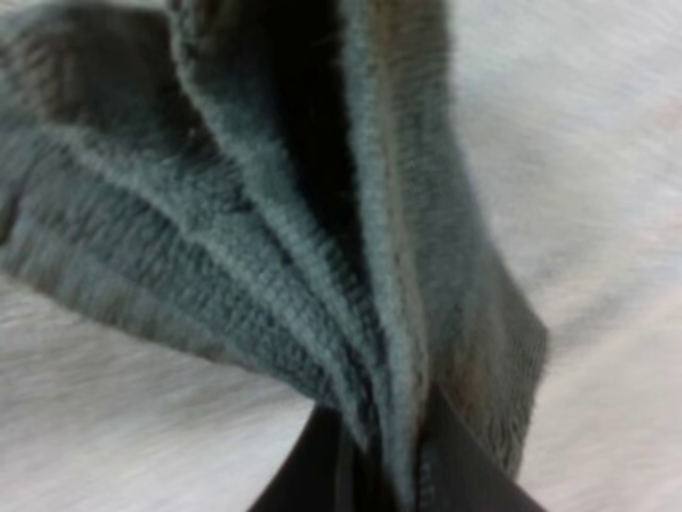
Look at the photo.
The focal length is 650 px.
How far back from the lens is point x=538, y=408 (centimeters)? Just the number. 20.3
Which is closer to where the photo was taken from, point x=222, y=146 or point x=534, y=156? point x=222, y=146
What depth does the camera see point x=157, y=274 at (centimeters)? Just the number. 13.8
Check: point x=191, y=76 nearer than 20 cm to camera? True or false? true
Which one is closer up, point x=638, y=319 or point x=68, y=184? point x=68, y=184
